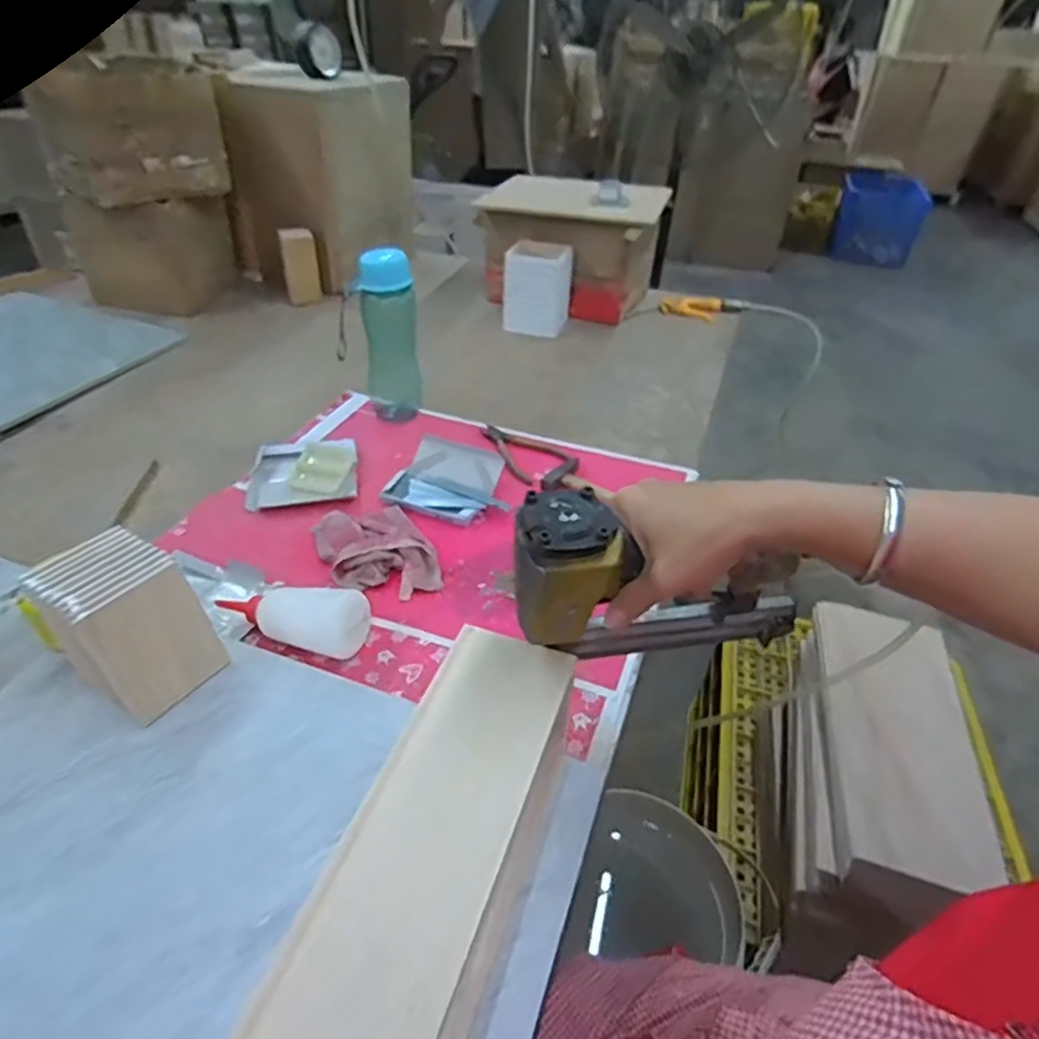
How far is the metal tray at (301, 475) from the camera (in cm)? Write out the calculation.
Opposite edges: (248, 480), (357, 465)
Actual span ≈ 14.6 cm
Span in pixels = √((357 − 248)² + (480 − 465)²) = 110 px
Focal length ≈ 660 px
Depth = focal length × actual span ÷ span in pixels = 660 × 14.6 ÷ 110 = 87.6 cm
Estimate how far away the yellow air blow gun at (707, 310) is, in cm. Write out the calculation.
Opposite edges: (657, 306), (746, 310)
Actual span ≈ 19.2 cm
Span in pixels = √((746 − 657)² + (310 − 306)²) = 89 px
Depth = focal length × actual span ÷ span in pixels = 660 × 19.2 ÷ 89 = 142.4 cm
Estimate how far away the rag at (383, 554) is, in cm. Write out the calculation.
Opposite edges: (317, 553), (437, 553)
Actual span ≈ 13.8 cm
Span in pixels = 437 − 317 = 120 px
Depth = focal length × actual span ÷ span in pixels = 660 × 13.8 ÷ 120 = 75.9 cm
